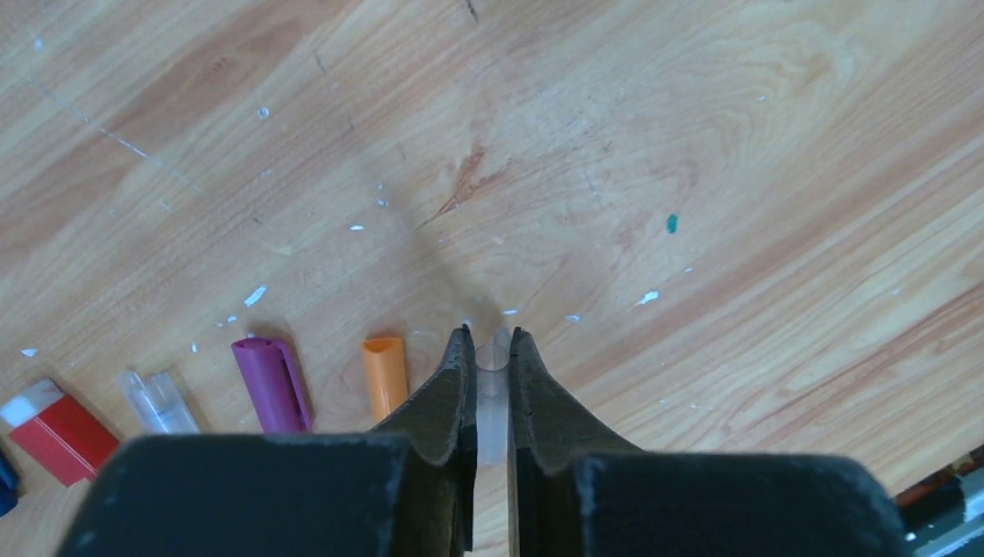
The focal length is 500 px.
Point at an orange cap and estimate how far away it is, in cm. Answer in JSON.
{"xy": [384, 359], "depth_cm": 15.3}
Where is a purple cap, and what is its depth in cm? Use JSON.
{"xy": [272, 376], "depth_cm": 15.1}
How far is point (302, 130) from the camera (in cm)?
14.1
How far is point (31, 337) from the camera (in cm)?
15.0
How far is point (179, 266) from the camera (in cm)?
14.9
